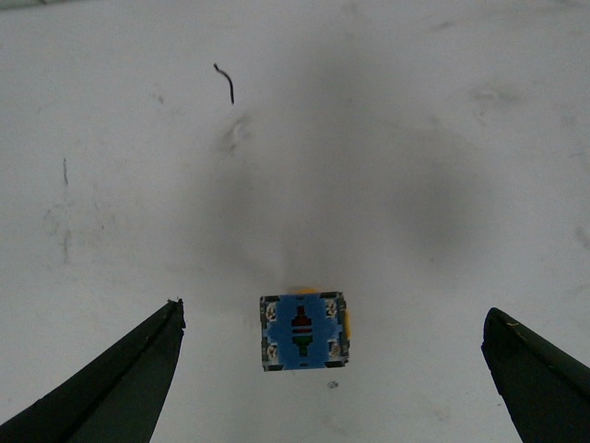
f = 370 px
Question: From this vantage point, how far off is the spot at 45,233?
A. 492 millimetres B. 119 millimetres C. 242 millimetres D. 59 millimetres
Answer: C.

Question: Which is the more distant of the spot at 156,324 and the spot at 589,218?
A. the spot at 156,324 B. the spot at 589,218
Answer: B.

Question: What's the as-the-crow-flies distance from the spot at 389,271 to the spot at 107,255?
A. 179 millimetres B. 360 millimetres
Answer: A.

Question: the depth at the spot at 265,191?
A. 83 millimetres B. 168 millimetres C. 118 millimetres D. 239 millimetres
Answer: D.

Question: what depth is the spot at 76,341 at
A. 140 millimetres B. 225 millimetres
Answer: B.

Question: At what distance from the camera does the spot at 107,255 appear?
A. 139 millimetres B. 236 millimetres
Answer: B.

